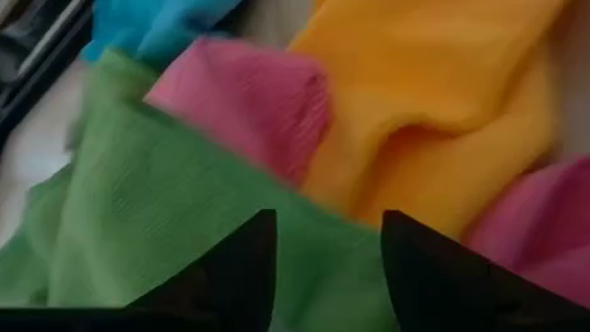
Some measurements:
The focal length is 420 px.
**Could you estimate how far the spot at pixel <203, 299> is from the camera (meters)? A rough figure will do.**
roughly 0.06 m

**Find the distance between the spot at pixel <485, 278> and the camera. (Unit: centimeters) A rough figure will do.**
roughly 7 cm

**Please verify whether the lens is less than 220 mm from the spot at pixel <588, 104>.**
yes

